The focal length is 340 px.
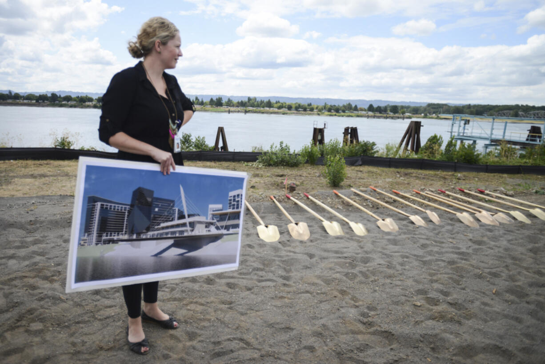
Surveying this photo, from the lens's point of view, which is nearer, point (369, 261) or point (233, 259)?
point (233, 259)

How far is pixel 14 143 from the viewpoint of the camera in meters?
12.8

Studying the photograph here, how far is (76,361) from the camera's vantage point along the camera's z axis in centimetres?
224

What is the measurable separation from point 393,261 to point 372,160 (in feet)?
28.4

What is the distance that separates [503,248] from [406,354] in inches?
120

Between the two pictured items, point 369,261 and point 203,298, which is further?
point 369,261

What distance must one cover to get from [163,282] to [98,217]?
1.69 metres

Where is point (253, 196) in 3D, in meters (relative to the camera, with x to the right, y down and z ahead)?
(-0.40, 0.31, 6.97)

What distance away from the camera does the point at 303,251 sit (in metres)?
4.31

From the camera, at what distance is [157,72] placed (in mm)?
2111

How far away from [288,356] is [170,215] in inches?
51.3

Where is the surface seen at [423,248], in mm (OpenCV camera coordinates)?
(2036, 891, 4555)

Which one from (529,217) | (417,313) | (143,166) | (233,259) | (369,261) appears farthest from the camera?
(529,217)

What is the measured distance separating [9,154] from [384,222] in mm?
11033

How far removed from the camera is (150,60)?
2061 mm

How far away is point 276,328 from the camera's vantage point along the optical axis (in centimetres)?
271

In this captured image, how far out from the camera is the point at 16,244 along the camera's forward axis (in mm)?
4105

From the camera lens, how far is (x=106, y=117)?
1.92 metres

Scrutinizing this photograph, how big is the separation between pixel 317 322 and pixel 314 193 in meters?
4.56

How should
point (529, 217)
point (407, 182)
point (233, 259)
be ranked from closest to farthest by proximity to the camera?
point (233, 259) < point (529, 217) < point (407, 182)

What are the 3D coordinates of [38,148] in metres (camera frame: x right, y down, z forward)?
(-7.47, -1.06, 10.76)

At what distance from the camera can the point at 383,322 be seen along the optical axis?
2.82m

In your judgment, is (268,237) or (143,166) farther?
(268,237)
